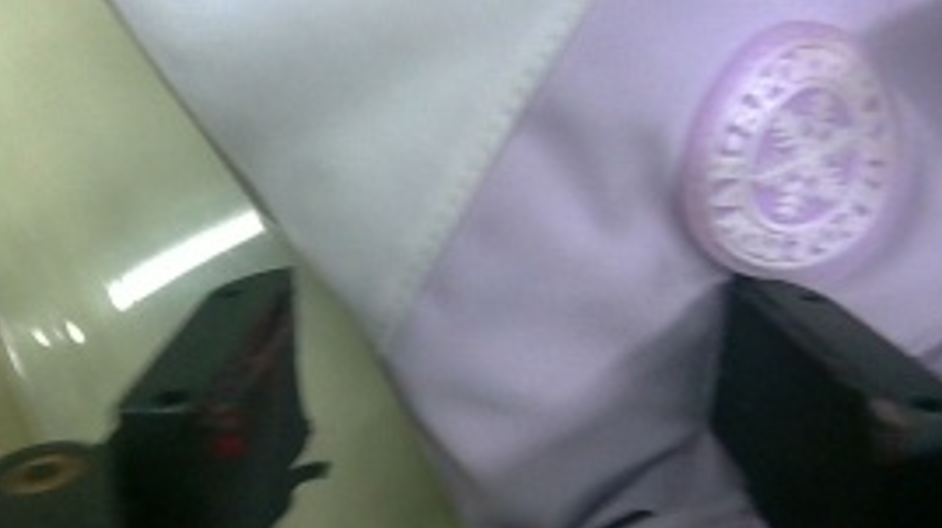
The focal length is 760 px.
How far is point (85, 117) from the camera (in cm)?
15.2
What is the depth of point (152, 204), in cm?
14.9
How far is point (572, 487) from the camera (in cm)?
9.2
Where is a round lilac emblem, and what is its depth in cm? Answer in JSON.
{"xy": [793, 145], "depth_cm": 7.9}
